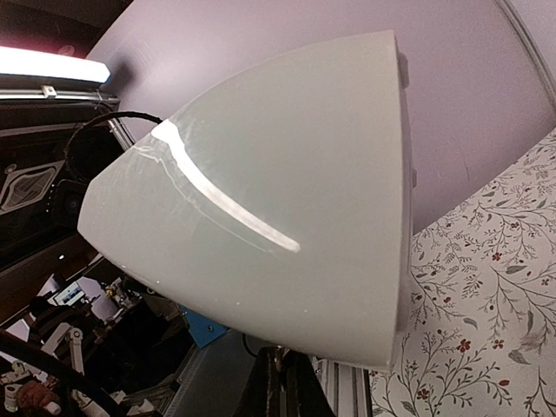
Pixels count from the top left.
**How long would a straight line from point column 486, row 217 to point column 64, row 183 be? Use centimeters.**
Estimated: 62.0 centimeters.

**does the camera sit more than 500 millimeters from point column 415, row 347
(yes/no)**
no

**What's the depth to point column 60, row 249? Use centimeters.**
It's 346.4 centimeters away.

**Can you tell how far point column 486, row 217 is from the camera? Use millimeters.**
The depth is 461 millimeters.

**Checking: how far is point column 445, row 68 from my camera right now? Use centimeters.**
57.1 centimeters from the camera.

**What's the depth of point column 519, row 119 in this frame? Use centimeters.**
I'd estimate 56.2 centimeters.

